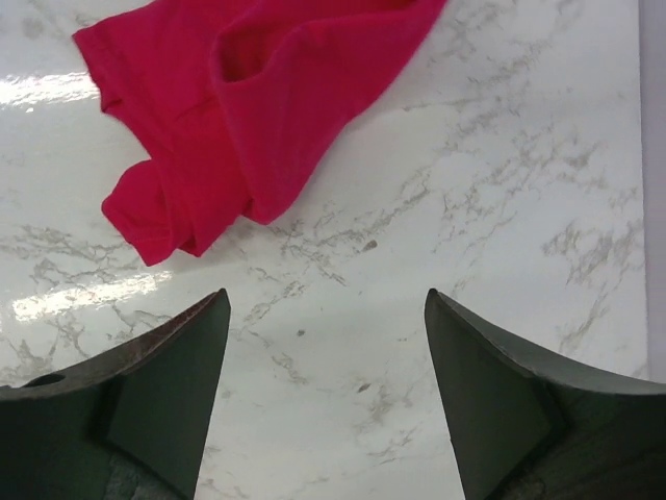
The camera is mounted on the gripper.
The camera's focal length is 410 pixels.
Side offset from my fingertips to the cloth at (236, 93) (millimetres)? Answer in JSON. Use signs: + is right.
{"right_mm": -43}
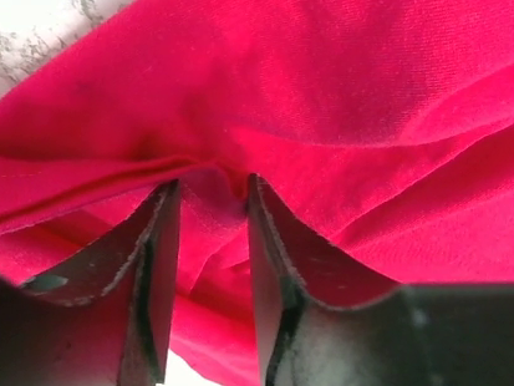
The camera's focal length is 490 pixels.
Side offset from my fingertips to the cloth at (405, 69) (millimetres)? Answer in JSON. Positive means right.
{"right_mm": 42}
